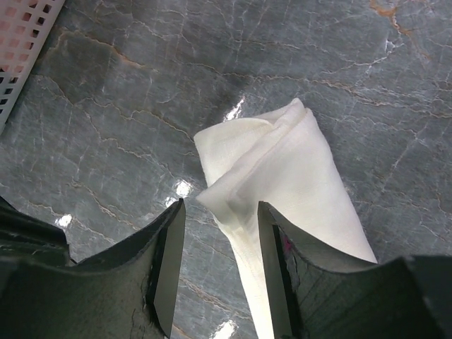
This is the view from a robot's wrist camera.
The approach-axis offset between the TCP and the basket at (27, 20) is 0.125 meters.
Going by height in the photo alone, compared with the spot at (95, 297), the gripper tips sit higher.
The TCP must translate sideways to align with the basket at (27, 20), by 0.136 meters to the left.
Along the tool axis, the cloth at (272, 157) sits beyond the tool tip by 0.019 meters.
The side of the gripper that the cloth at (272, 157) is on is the right.
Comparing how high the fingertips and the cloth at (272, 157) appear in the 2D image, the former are lower.
